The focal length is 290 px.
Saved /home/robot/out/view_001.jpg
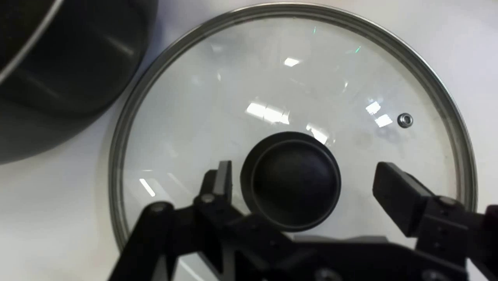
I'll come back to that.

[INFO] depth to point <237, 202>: 20.8 centimeters
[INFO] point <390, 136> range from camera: 21.0 centimeters
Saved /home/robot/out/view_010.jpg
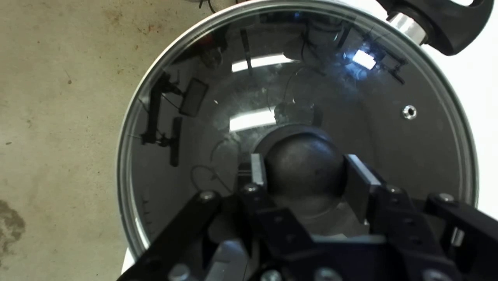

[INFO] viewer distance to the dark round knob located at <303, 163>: 16.3 centimeters
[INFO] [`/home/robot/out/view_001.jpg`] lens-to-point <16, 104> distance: 13.1 centimeters
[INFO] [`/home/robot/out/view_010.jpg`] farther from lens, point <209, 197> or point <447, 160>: point <447, 160>
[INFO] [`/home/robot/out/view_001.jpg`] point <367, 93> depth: 21.3 centimeters
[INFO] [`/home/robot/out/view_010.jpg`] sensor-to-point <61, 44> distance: 106.9 centimeters
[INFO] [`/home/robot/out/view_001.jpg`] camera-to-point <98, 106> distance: 19.2 centimeters
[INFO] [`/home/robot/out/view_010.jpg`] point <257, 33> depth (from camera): 23.0 centimeters
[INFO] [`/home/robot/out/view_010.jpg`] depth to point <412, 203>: 11.7 centimeters
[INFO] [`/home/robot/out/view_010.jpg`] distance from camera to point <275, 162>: 16.5 centimeters
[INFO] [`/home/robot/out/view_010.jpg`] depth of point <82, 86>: 106.4 centimeters
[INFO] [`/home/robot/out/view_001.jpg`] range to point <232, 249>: 9.6 centimeters
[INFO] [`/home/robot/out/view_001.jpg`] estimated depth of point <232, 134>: 21.6 centimeters
